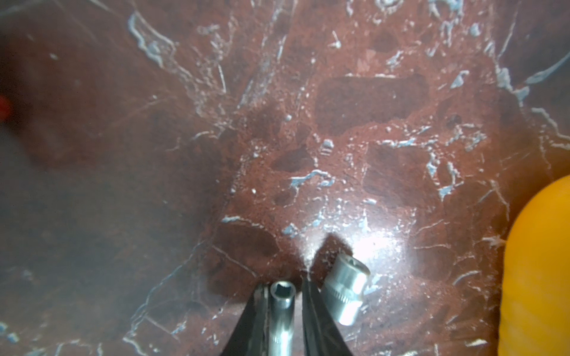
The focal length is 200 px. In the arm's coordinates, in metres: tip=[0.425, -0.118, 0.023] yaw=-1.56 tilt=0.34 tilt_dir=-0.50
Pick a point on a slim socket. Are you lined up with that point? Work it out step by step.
Slim socket: at (280, 308)
Spot straight below the gripper: (284, 290)
Error right in the picture ≈ -0.002 m
Error up in the picture ≈ -0.003 m
Picture right, in the arm's axes = (cos(yaw), sin(yaw)) = (cos(-1.56), sin(-1.56)) = (0.011, -1.000)
Picture up, in the arm's axes = (-sin(yaw), cos(yaw)) = (1.000, 0.011)
Move = error right × picture right + error up × picture up = -0.002 × (0.011, -1.000) + (-0.003) × (1.000, 0.011) = (-0.003, 0.002) m
Goal = tip + move = (0.425, -0.118) + (-0.003, 0.002) = (0.422, -0.116) m
Length of the move = √((-0.003)² + 0.002²) = 0.004 m
Lined up (within 0.02 m)? 0.004 < 0.02, so yes
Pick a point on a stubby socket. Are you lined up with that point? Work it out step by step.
Stubby socket: at (345, 292)
Spot straight below the gripper: (284, 290)
Error right in the picture ≈ 0.026 m
Error up in the picture ≈ 0.004 m
Picture right, in the arm's axes = (cos(yaw), sin(yaw)) = (cos(-1.56), sin(-1.56)) = (0.011, -1.000)
Picture up, in the arm's axes = (-sin(yaw), cos(yaw)) = (1.000, 0.011)
Move = error right × picture right + error up × picture up = 0.026 × (0.011, -1.000) + 0.004 × (1.000, 0.011) = (0.004, -0.026) m
Goal = tip + move = (0.425, -0.118) + (0.004, -0.026) = (0.429, -0.144) m
Length of the move = √(0.004² + (-0.026)²) = 0.026 m
Lined up (within 0.02 m)? 0.026 ≥ 0.02, so no
